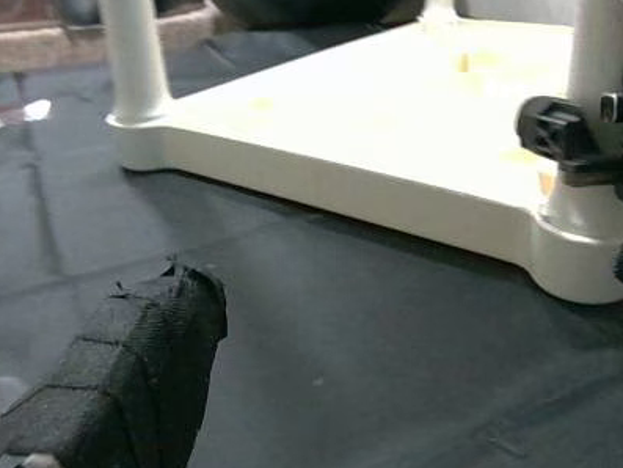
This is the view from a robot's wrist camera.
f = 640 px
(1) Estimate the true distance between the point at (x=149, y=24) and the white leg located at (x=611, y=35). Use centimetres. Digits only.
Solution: 29
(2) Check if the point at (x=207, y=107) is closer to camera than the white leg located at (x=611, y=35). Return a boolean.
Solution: False
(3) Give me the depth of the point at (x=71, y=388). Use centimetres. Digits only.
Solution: 7
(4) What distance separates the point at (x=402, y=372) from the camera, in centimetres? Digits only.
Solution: 25
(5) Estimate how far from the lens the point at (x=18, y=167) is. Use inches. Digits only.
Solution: 18
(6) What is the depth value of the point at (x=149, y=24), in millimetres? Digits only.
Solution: 417
